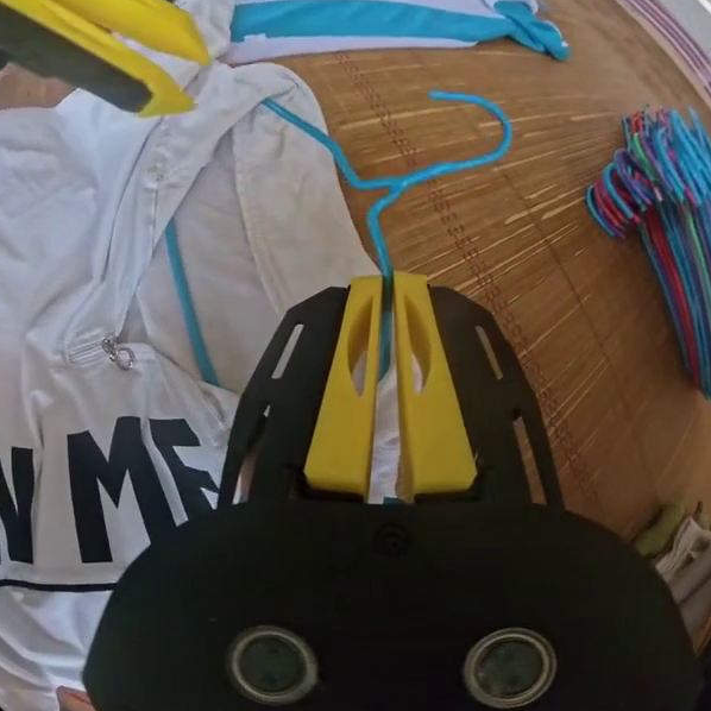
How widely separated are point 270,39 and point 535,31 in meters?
0.555

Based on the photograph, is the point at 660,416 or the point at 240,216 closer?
the point at 240,216

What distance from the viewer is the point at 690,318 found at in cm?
34.3

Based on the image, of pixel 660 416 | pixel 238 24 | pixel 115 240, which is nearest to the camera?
pixel 115 240

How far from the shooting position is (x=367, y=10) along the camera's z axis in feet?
1.131

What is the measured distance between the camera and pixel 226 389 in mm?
257

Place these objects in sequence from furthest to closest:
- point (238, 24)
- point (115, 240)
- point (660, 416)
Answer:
point (660, 416), point (238, 24), point (115, 240)

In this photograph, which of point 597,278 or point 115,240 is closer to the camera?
point 115,240

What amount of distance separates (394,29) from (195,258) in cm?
47.0

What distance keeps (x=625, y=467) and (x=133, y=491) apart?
536 mm

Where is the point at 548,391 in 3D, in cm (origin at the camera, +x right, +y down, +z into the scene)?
(20.7, 4.8, 32.7)

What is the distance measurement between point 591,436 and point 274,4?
754 mm

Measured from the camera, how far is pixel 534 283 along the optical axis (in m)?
0.338

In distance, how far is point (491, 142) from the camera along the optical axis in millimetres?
353

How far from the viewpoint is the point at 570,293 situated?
34.9cm

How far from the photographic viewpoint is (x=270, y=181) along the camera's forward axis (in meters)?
0.278

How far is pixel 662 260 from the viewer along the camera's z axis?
0.369 metres

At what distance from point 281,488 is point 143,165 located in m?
0.324

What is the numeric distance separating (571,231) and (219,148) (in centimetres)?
44.1

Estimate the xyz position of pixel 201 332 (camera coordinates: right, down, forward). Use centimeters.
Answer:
(-12.4, -1.4, 25.5)

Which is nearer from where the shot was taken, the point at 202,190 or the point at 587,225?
the point at 202,190

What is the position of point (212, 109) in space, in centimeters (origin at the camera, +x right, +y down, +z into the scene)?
(-15.5, -23.6, 26.0)

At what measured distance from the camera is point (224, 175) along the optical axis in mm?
265
